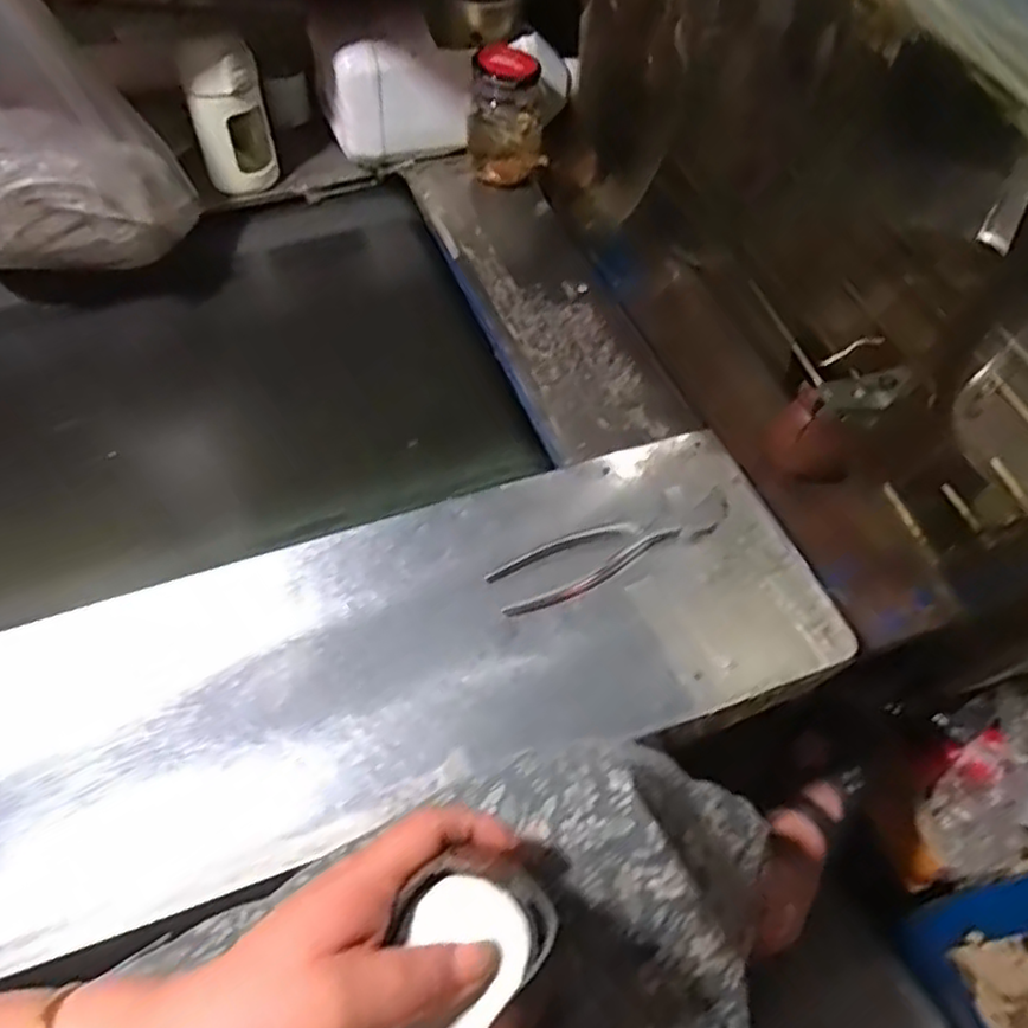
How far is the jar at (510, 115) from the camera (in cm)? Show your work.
Opposite edges: (500, 42), (508, 188)
Actual span ≈ 16.1 cm
Span in the image = √((508 - 500)² + (188 - 42)²) = 146 px
Focal length ≈ 790 px
Depth = focal length × actual span / span in the image = 790 × 16.1 / 146 = 87.1 cm
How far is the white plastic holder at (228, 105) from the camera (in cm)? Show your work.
Opposite edges: (210, 36), (247, 195)
Actual span ≈ 17.3 cm
Span in the image = √((247 - 210)² + (195 - 36)²) = 163 px
Depth = focal length × actual span / span in the image = 790 × 17.3 / 163 = 83.8 cm
